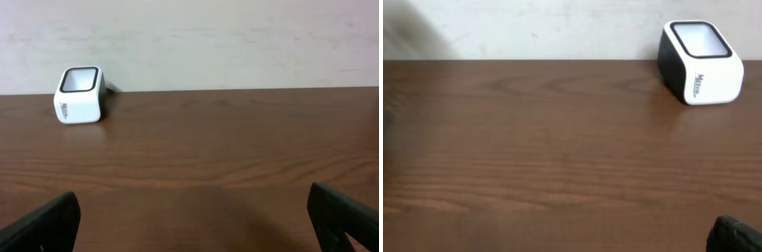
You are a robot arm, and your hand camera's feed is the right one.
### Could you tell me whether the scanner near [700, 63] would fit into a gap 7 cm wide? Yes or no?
No

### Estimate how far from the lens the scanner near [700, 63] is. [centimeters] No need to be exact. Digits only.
47

